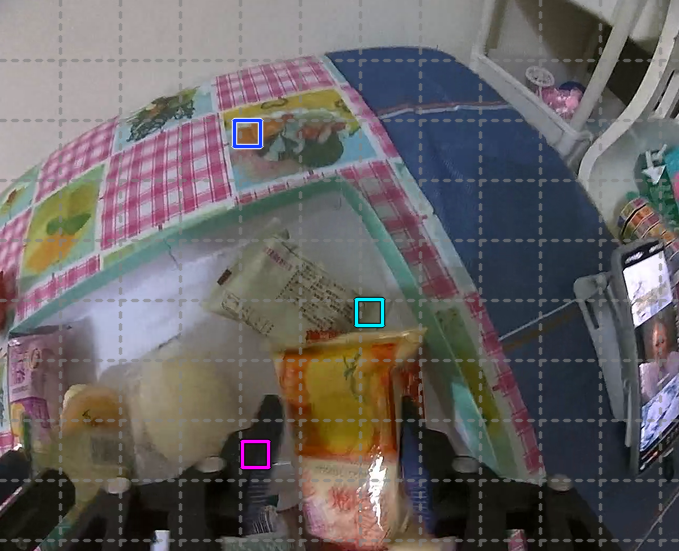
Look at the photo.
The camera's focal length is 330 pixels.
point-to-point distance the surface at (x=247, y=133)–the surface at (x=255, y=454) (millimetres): 258
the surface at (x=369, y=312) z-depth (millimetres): 178
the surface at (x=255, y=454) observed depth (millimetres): 77
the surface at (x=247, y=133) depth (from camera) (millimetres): 258
